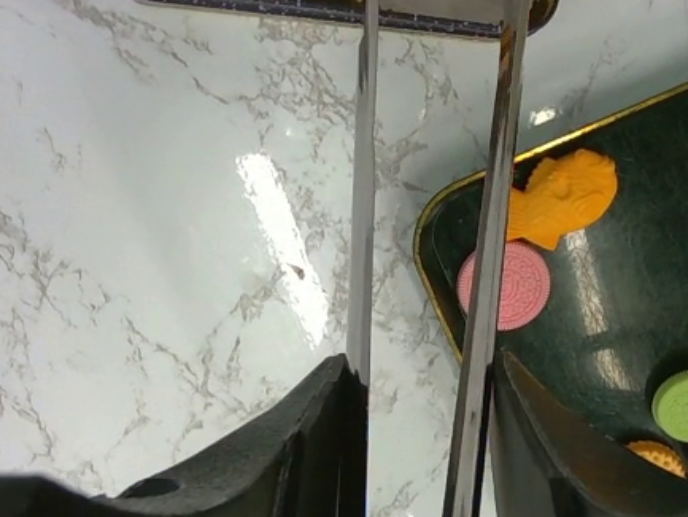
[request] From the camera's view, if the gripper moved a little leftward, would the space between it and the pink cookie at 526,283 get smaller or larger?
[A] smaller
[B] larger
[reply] B
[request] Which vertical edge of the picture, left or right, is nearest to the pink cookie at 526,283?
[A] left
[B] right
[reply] B
